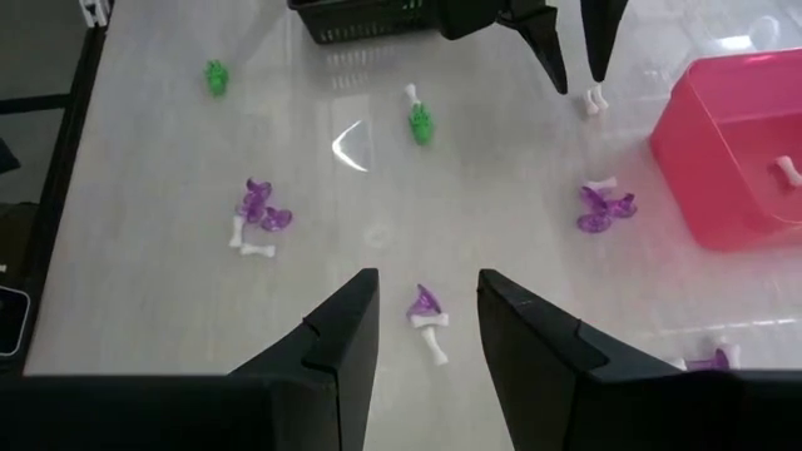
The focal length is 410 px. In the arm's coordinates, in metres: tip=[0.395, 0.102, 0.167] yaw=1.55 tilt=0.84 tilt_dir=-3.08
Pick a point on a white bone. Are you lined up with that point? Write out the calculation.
White bone: pixel (434, 343)
Spot straight below the gripper: (440, 375)
Offset right in the image ≈ -0.003 m
Offset up in the image ≈ 0.019 m
Image right, in the arm's axes = (cos(yaw), sin(yaw)) = (cos(1.55), sin(1.55)) = (0.021, 1.000)
Image up, in the arm's axes = (-sin(yaw), cos(yaw)) = (-1.000, 0.021)
Move = offset right * image right + offset up * image up = -0.003 * (0.021, 1.000) + 0.019 * (-1.000, 0.021) = (-0.019, -0.003) m
New position = tip + move = (0.395, 0.102) + (-0.019, -0.003) = (0.376, 0.099) m
Length of the move = sqrt((-0.019)^2 + (-0.003)^2) = 0.019 m
Lined up (within 0.02 m)? 0.019 < 0.02, so yes
